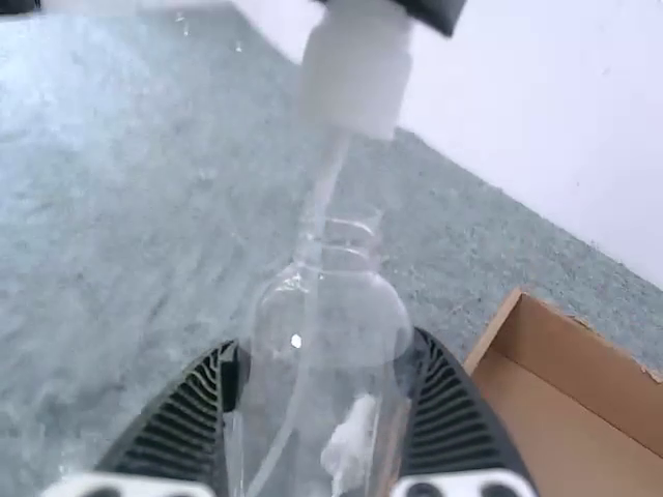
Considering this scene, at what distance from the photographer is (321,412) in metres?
0.122

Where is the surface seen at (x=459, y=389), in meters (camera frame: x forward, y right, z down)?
(0.101, 0.026, 0.030)

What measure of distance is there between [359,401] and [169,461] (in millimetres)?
52

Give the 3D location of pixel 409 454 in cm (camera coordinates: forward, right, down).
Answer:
(8.5, 1.3, 3.7)

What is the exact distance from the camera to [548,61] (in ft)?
1.390

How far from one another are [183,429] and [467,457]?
0.173ft

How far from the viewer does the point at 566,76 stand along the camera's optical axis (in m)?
0.421

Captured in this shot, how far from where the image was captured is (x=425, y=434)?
8.9 cm

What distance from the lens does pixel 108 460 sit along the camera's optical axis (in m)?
0.078

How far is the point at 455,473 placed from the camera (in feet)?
0.257

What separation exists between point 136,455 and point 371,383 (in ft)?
0.189

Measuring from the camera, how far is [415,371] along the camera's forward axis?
116 millimetres

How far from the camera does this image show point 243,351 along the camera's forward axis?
119mm

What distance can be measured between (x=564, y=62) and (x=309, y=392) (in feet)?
1.362
